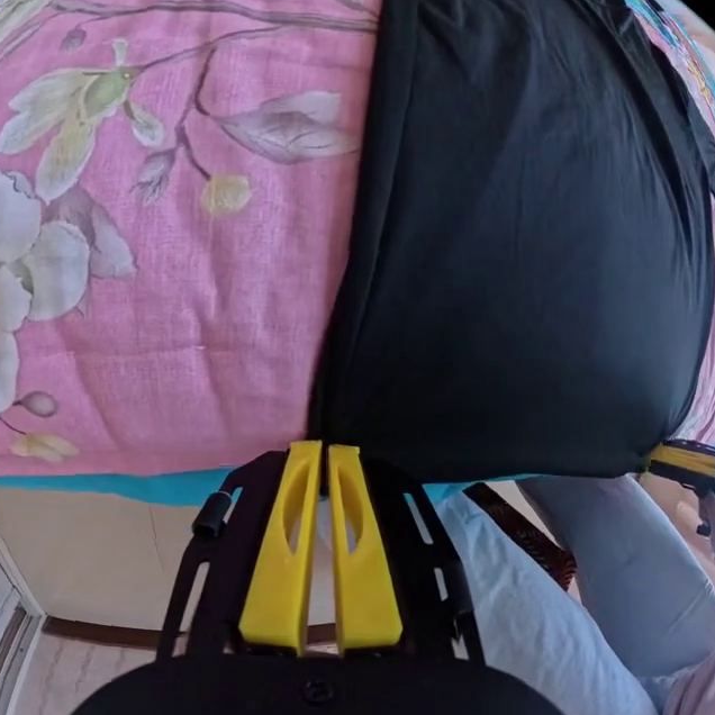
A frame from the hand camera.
Q: What is the distance between the camera and point <509, 661>? In mm, please.
A: 176
Q: What's the camera depth reading for point <380, 254>? In mm, please.
A: 159
Q: Compute the norm of the vector from point <193, 224> to point <260, 171>. In mm, please.
A: 38
Q: camera to point <464, 206> distance pls
In mm, please.
A: 166
